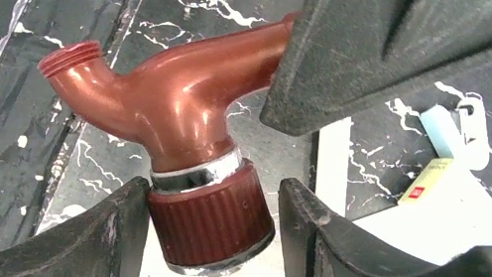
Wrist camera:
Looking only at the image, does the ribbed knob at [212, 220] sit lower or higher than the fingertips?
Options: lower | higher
lower
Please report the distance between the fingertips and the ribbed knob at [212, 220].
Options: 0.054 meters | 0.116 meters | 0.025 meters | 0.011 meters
0.025 meters
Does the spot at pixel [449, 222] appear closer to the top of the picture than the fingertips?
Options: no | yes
no
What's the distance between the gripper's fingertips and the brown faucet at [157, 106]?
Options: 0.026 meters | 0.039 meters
0.039 meters
